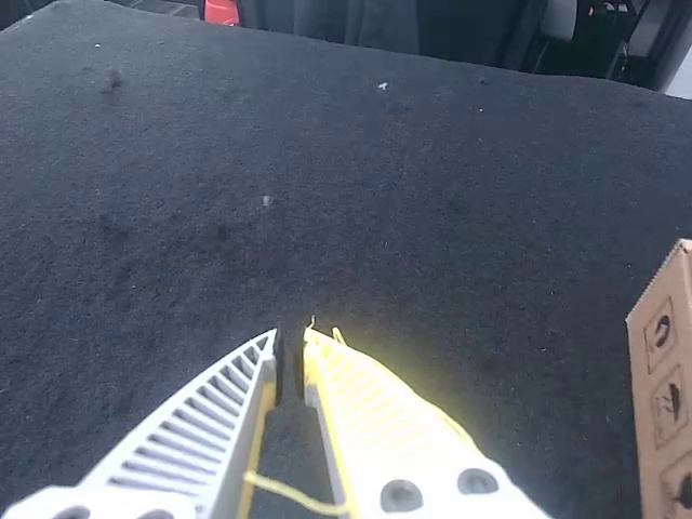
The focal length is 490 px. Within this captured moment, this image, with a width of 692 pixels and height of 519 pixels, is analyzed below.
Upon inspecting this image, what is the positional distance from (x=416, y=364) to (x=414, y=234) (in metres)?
0.093

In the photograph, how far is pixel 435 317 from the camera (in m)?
0.269

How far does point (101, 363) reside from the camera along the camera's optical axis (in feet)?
0.811

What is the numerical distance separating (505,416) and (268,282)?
142 millimetres

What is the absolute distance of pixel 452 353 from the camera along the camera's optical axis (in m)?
0.255

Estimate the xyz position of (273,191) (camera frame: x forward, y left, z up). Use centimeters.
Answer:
(33.7, 4.2, 4.2)

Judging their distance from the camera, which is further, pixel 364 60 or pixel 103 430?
pixel 364 60

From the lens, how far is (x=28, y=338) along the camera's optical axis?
25.7 cm

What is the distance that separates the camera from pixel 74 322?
264mm

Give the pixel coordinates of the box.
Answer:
(662, 378)

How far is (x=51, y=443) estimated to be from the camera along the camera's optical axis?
0.724ft

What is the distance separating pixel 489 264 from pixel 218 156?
206 millimetres

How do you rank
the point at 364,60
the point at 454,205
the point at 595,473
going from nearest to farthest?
the point at 595,473
the point at 454,205
the point at 364,60

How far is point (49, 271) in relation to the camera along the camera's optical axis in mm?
289

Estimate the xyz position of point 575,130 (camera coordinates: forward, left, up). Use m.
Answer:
(0.389, -0.191, 0.097)

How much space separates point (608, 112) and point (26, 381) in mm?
448

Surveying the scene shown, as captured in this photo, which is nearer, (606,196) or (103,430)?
(103,430)

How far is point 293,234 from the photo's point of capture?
0.310 meters
